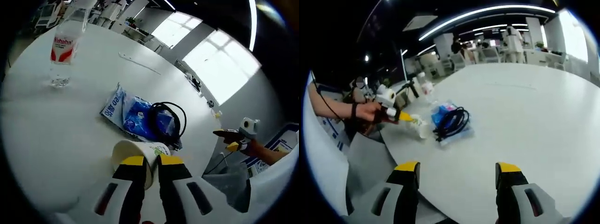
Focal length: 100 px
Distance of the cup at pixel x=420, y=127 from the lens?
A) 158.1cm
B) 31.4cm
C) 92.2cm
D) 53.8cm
B
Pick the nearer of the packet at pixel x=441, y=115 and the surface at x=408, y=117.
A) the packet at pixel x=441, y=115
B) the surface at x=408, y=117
B
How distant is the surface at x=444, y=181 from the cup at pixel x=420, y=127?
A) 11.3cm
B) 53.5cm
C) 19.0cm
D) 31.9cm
C
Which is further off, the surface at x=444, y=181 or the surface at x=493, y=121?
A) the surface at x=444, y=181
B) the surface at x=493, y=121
B
